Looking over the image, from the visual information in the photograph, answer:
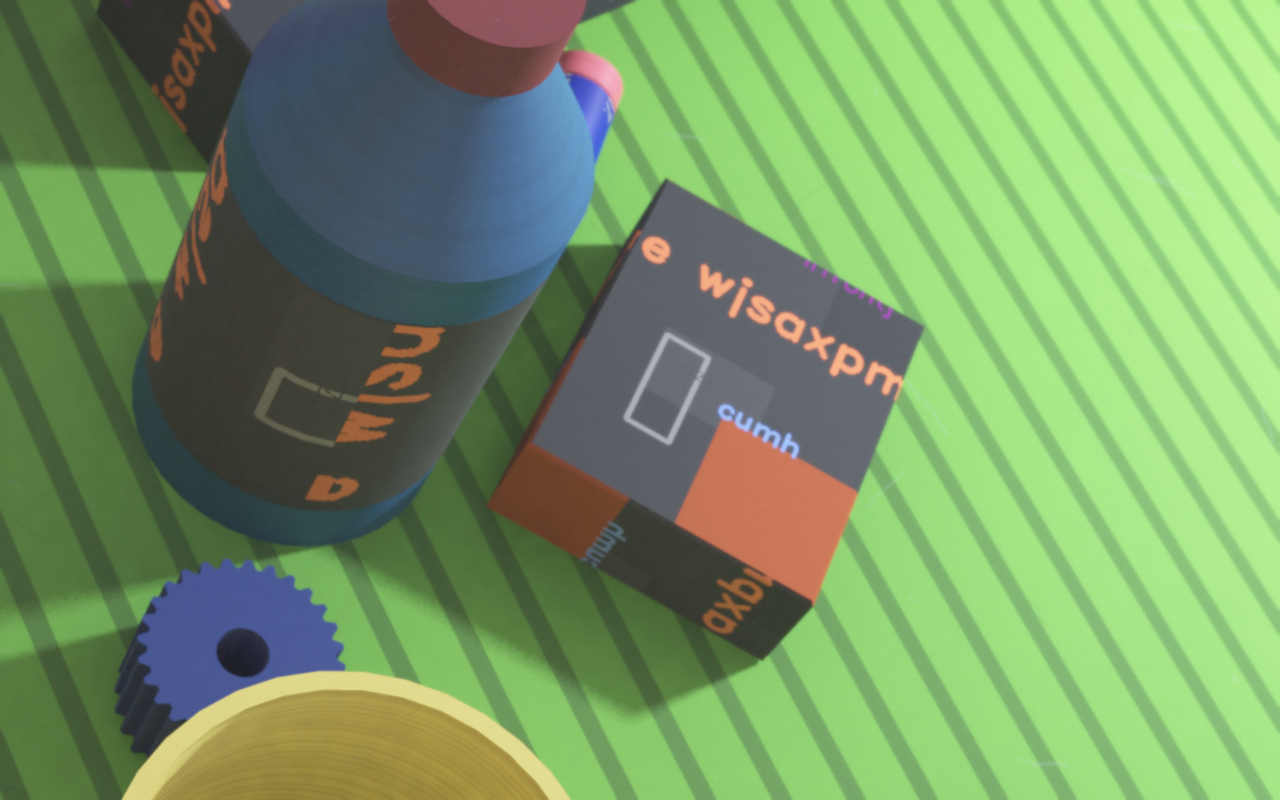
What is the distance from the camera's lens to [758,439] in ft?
1.68

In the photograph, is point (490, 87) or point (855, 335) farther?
point (855, 335)

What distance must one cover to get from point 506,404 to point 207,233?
10.4 cm

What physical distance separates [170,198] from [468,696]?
0.13 metres

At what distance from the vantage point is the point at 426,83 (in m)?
0.40

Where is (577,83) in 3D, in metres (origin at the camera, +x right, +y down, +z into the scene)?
(-0.014, -0.071, 0.558)

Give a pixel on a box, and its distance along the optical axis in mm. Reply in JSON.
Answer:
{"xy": [712, 422], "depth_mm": 511}

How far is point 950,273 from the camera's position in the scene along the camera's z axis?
0.59 meters

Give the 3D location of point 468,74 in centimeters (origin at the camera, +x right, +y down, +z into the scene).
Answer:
(-2.7, -5.2, 39.7)

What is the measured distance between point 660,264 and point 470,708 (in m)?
0.17

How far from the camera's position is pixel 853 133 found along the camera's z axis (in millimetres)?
608

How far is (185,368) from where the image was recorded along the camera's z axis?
46.3 centimetres

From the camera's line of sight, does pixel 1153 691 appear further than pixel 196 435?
Yes

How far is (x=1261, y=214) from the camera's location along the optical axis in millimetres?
647

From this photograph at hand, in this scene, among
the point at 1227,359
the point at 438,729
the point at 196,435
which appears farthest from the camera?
the point at 1227,359

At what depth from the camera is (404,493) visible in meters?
0.49

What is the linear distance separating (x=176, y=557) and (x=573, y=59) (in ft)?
0.51

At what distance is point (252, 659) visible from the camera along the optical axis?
0.46m
